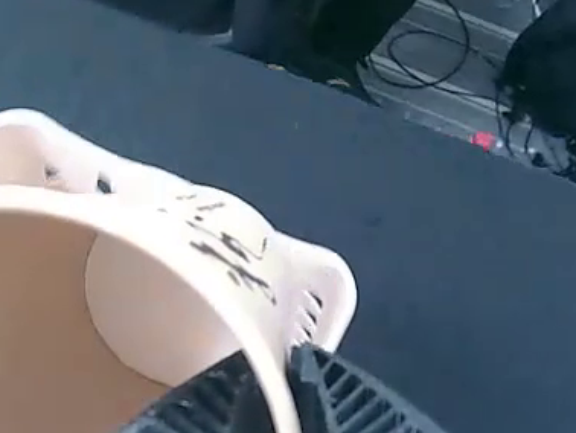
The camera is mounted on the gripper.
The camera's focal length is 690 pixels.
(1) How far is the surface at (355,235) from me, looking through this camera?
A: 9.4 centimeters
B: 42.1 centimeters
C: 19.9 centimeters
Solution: B
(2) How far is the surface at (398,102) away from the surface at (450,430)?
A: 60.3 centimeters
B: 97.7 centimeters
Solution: B
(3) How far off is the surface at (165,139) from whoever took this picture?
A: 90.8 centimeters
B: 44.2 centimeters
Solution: B
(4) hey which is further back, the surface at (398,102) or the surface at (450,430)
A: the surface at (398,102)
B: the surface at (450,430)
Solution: A
